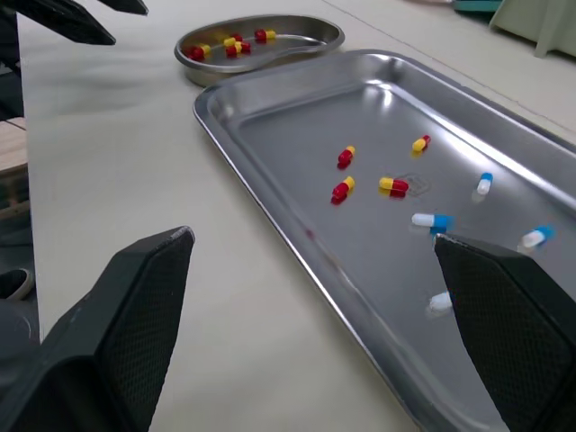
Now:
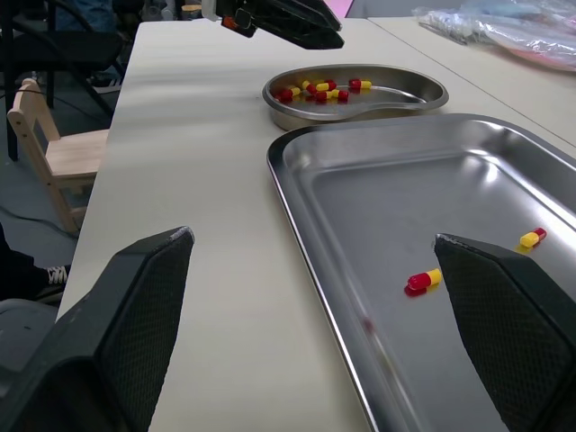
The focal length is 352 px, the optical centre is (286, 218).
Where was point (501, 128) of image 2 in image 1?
[389, 58]
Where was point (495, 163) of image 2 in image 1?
[388, 89]
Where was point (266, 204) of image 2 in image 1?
[203, 154]
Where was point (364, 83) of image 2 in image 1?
[268, 33]
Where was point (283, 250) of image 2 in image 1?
[227, 188]
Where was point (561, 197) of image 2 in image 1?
[440, 109]
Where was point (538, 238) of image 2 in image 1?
[425, 142]
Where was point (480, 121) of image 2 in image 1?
[372, 55]
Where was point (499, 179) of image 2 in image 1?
[394, 102]
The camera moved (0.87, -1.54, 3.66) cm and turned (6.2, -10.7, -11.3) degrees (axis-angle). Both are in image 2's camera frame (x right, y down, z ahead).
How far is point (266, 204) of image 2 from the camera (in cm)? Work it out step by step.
In image 1: (203, 154)
Lens distortion: small
Without the rotation = (203, 154) rotated by (-6.2, 10.7, 11.3) degrees = (280, 186)
Disparity in y = 186 − 204 = -18 px
Pixels from centre = 186 − 218 = -32 px
Depth = (focal length × move down − pixels from centre × move ahead) / disparity = (352 × (-1.54) − (-32) × 3.66) / (-18) = (-542.08 − (-117.12)) / (-18) = -424.96 / (-18) = 23.6 cm
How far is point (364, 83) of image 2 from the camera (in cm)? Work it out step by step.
In image 1: (268, 33)
Lens distortion: small
Without the rotation = (268, 33) rotated by (-6.2, 10.7, 11.3) degrees = (365, 83)
Disparity in x = 365 − 364 = 1 px, too small to triangulate
Depth ≈ 38.9 cm
